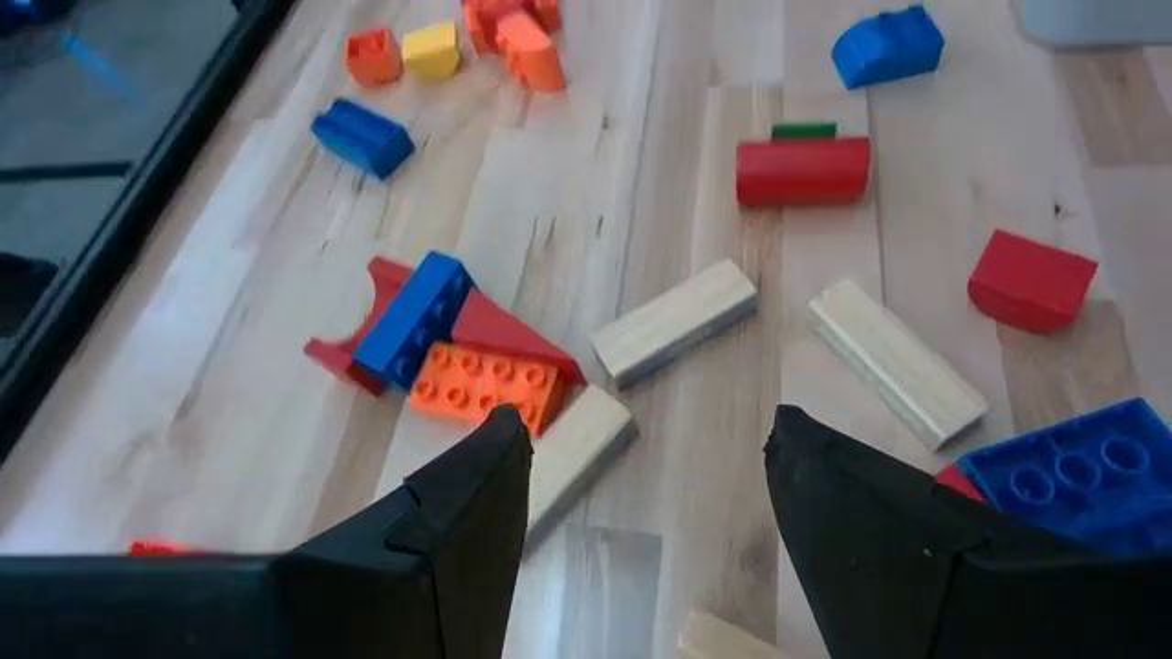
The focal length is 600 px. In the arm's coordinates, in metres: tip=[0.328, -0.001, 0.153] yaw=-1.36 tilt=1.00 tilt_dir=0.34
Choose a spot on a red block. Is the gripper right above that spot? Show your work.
Red block: pixel (1031, 277)
Going straight down, the gripper lands at: (694, 606)
Error right in the image ~ 0.147 m
Error up in the image ~ 0.110 m
Image right, in the arm's axes = (cos(yaw), sin(yaw)) = (cos(-1.36), sin(-1.36)) = (0.209, -0.978)
Image up, in the arm's axes = (-sin(yaw), cos(yaw)) = (0.978, 0.209)
Move = error right * image right + error up * image up = 0.147 * (0.209, -0.978) + 0.110 * (0.978, 0.209) = (0.138, -0.121) m
Target = tip + move = (0.328, -0.001) + (0.138, -0.121) = (0.466, -0.122) m
Length of the move = sqrt(0.138**2 + (-0.121)**2) = 0.184 m
Lined up (within 0.02 m)? 0.184 >= 0.02, so no
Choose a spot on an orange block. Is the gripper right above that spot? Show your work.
Orange block: pixel (469, 381)
Going straight down, the gripper lands at: (694, 606)
Error right in the image ~ -0.089 m
Error up in the image ~ 0.092 m
Image right, in the arm's axes = (cos(yaw), sin(yaw)) = (cos(-1.36), sin(-1.36)) = (0.209, -0.978)
Image up, in the arm's axes = (-sin(yaw), cos(yaw)) = (0.978, 0.209)
Move = error right * image right + error up * image up = -0.089 * (0.209, -0.978) + 0.092 * (0.978, 0.209) = (0.071, 0.106) m
Target = tip + move = (0.328, -0.001) + (0.071, 0.106) = (0.399, 0.105) m
Length of the move = sqrt(0.071**2 + 0.106**2) = 0.128 m
Lined up (within 0.02 m)? 0.128 >= 0.02, so no
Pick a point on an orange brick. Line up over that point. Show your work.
Orange brick: pixel (372, 48)
Going straight down, the gripper lands at: (694, 606)
Error right in the image ~ -0.184 m
Error up in the image ~ 0.357 m
Image right, in the arm's axes = (cos(yaw), sin(yaw)) = (cos(-1.36), sin(-1.36)) = (0.209, -0.978)
Image up, in the arm's axes = (-sin(yaw), cos(yaw)) = (0.978, 0.209)
Move = error right * image right + error up * image up = -0.184 * (0.209, -0.978) + 0.357 * (0.978, 0.209) = (0.311, 0.255) m
Target = tip + move = (0.328, -0.001) + (0.311, 0.255) = (0.639, 0.254) m
Length of the move = sqrt(0.311**2 + 0.255**2) = 0.402 m
Already lined up (within 0.02 m)? 0.402 >= 0.02, so no
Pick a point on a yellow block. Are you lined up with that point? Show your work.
Yellow block: pixel (429, 44)
Going straight down, the gripper lands at: (694, 606)
Error right in the image ~ -0.140 m
Error up in the image ~ 0.349 m
Image right, in the arm's axes = (cos(yaw), sin(yaw)) = (cos(-1.36), sin(-1.36)) = (0.209, -0.978)
Image up, in the arm's axes = (-sin(yaw), cos(yaw)) = (0.978, 0.209)
Move = error right * image right + error up * image up = -0.140 * (0.209, -0.978) + 0.349 * (0.978, 0.209) = (0.312, 0.210) m
Target = tip + move = (0.328, -0.001) + (0.312, 0.210) = (0.640, 0.209) m
Length of the move = sqrt(0.312**2 + 0.210**2) = 0.376 m
Lined up (within 0.02 m)? 0.376 >= 0.02, so no
